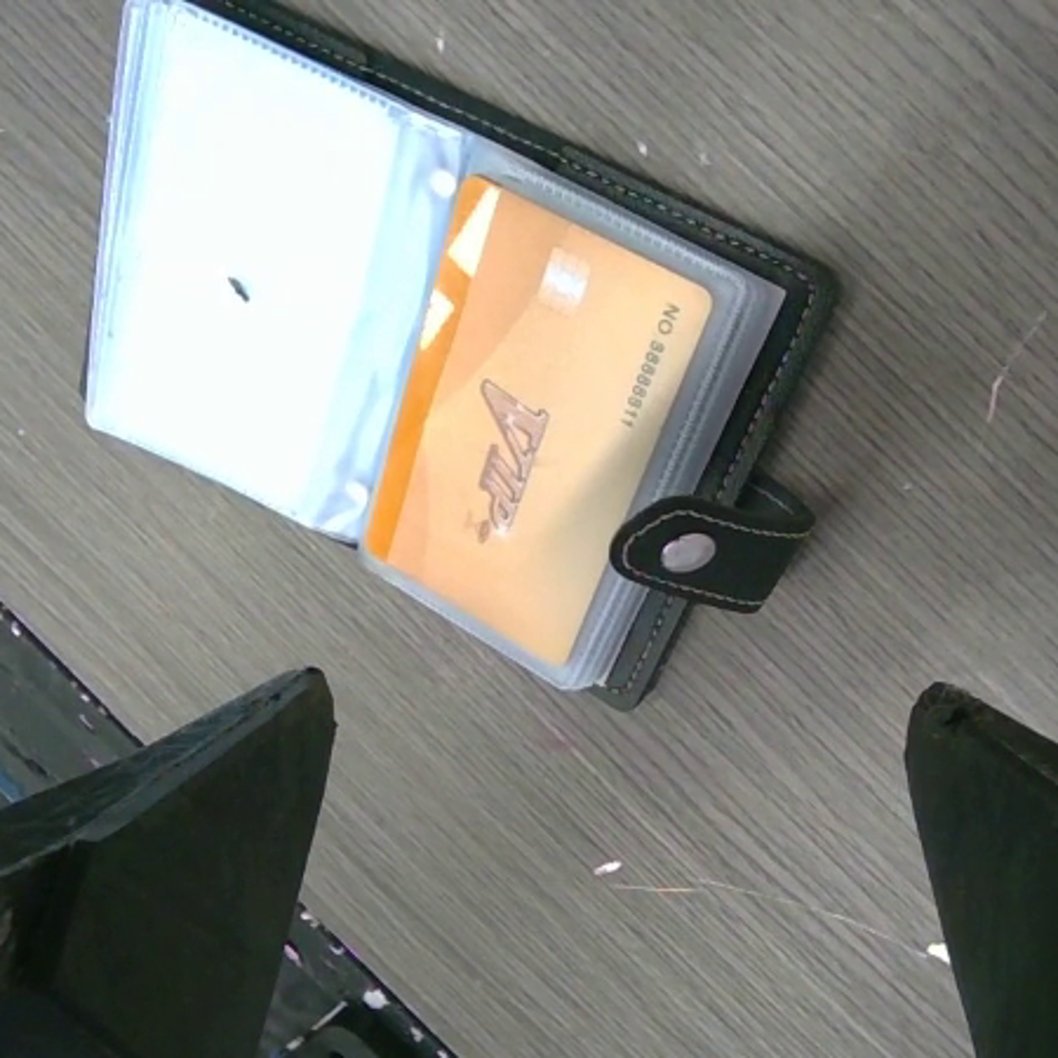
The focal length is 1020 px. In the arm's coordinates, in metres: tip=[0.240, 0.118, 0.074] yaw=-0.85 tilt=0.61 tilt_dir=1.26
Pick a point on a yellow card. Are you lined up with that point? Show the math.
Yellow card: pixel (567, 323)
Spot straight below the gripper: (689, 607)
Offset right in the image ~ -0.029 m
Offset up in the image ~ 0.047 m
Image right, in the arm's axes = (cos(yaw), sin(yaw)) = (cos(-0.85), sin(-0.85)) = (0.660, -0.751)
Image up, in the arm's axes = (-sin(yaw), cos(yaw)) = (0.751, 0.660)
Move = offset right * image right + offset up * image up = -0.029 * (0.660, -0.751) + 0.047 * (0.751, 0.660) = (0.016, 0.053) m
Goal = tip + move = (0.240, 0.118) + (0.016, 0.053) = (0.256, 0.171) m
Distance to move = sqrt(0.016**2 + 0.053**2) = 0.055 m
Lined up (within 0.02 m)? 0.055 >= 0.02, so no
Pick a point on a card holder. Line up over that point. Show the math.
Card holder: pixel (283, 269)
Spot straight below the gripper: (689, 607)
Offset right in the image ~ -0.094 m
Offset up in the image ~ 0.056 m
Image right, in the arm's axes = (cos(yaw), sin(yaw)) = (cos(-0.85), sin(-0.85)) = (0.660, -0.751)
Image up, in the arm's axes = (-sin(yaw), cos(yaw)) = (0.751, 0.660)
Move = offset right * image right + offset up * image up = -0.094 * (0.660, -0.751) + 0.056 * (0.751, 0.660) = (-0.020, 0.108) m
Goal = tip + move = (0.240, 0.118) + (-0.020, 0.108) = (0.220, 0.226) m
Distance to move = sqrt((-0.020)**2 + 0.108**2) = 0.110 m
Lined up before the move (within 0.02 m)? 0.110 >= 0.02, so no
